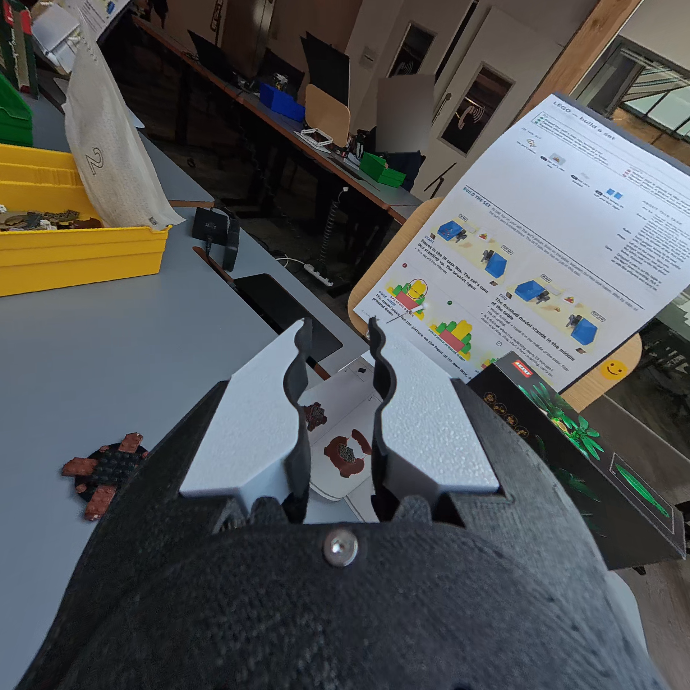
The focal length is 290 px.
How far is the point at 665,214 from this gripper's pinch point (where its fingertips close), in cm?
45.3

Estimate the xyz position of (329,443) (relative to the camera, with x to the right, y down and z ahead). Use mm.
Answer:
(-20, 130, 384)

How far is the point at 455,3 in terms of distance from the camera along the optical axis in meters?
3.33

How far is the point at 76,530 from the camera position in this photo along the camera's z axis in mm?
268

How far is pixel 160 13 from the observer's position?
3.19 metres

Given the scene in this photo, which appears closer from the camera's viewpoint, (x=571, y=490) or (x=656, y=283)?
(x=571, y=490)

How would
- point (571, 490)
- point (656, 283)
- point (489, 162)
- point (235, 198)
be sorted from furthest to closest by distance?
point (235, 198) → point (489, 162) → point (656, 283) → point (571, 490)

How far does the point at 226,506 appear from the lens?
0.198 ft

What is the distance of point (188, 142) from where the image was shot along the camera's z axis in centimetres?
279.2

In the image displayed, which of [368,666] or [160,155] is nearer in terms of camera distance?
[368,666]

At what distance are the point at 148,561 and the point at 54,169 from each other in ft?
2.26

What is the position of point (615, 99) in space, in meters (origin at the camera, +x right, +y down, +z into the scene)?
(2.656, -2.409, 2.844)

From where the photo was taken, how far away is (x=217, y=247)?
663 mm

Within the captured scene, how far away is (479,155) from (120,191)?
452.0 cm

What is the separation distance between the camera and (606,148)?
38.2cm

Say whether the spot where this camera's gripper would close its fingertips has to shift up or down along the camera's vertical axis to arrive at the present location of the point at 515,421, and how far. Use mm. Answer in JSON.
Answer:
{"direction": "down", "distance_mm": 88}

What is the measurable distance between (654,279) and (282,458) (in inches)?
18.30

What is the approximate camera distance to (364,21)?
391.9 centimetres

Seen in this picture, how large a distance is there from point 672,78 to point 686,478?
3.69 m

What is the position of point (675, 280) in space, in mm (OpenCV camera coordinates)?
(373, -72, 326)

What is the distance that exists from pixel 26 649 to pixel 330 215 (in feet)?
6.31

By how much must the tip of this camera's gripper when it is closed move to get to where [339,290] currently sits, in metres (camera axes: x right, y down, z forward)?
(-0.044, -0.399, 2.053)

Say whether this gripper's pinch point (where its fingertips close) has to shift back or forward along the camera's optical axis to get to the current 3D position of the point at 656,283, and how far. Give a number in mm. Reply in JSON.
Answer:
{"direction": "forward", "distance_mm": 178}

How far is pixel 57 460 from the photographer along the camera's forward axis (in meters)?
0.29

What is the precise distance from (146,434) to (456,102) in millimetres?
4886

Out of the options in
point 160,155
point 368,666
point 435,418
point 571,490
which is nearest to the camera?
point 368,666

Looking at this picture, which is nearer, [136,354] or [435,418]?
[435,418]
